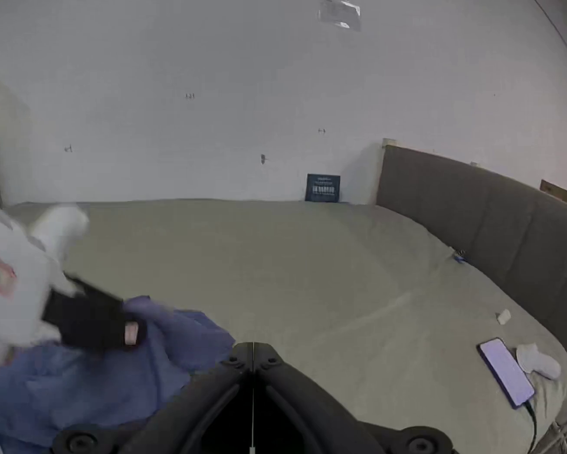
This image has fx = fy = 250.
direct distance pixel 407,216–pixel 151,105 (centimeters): 120.0
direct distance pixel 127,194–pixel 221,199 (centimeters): 46.9
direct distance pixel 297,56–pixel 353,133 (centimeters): 46.2
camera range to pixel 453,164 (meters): 0.717
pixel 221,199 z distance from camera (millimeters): 1149
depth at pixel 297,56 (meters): 0.967
